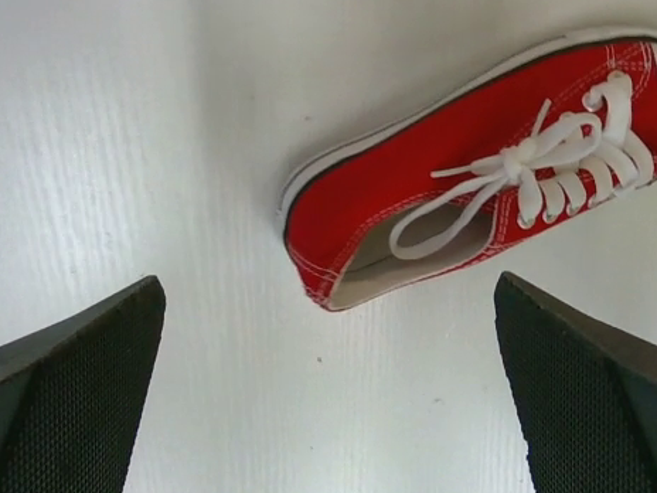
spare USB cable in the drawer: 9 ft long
Input: Which of these two is further from the camera: the spot at (112, 252), the spot at (623, 486)?
Output: spot at (112, 252)
Input: The spot at (340, 106) — depth? Measure in meters. A rough figure will do.
Output: 0.28
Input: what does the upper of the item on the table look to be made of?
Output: It looks like canvas or a similar fabric.
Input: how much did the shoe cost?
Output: I can't tell the price from the photo.
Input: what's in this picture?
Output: A red shoe with white laces tied in a bow lies on a pale surface, with two dark gripper fingers at the lower corners.
Input: Is the spot at (254, 210) further away from the camera than the sneaker at (493, 180)? True or false?
Output: True.
Input: What distance is the spot at (82, 216) from the camera at? Measure in meters. A rough figure will do.
Output: 0.27
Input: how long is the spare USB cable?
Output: The spare USB cable is 9 ft long.
